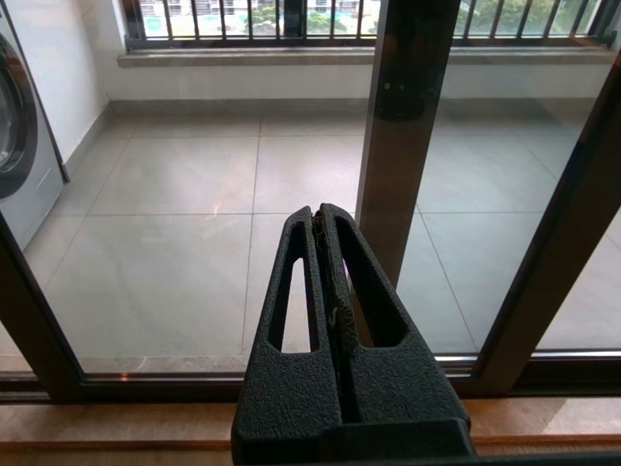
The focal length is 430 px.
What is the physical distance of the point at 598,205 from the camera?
2.029ft

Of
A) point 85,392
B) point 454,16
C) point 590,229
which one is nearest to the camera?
point 454,16

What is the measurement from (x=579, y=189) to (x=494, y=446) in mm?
569

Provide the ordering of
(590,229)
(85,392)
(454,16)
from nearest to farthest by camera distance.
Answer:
(454,16), (590,229), (85,392)

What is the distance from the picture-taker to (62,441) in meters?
0.870

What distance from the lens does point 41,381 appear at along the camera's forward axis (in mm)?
882

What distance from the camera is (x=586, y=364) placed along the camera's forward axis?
0.921 metres

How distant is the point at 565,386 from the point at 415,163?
26.98 inches

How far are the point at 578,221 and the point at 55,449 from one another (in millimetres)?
1070

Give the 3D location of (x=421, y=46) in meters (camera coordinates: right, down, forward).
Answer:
(0.124, -0.210, 0.493)

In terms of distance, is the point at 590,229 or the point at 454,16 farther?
the point at 590,229

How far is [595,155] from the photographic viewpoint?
0.574m

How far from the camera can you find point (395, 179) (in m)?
0.612

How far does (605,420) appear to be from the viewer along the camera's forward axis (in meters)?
0.920

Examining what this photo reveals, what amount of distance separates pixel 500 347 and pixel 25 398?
1030 millimetres

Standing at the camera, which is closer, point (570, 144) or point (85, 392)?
point (570, 144)

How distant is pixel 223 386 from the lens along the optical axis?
92.8cm

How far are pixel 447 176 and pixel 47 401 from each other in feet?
3.200

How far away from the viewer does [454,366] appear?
879 mm

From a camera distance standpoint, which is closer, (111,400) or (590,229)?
(590,229)

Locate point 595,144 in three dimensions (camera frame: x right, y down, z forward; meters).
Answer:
(0.361, -0.112, 0.565)

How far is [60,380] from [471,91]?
0.946m

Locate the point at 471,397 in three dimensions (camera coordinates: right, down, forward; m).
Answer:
(0.347, 0.357, 0.949)
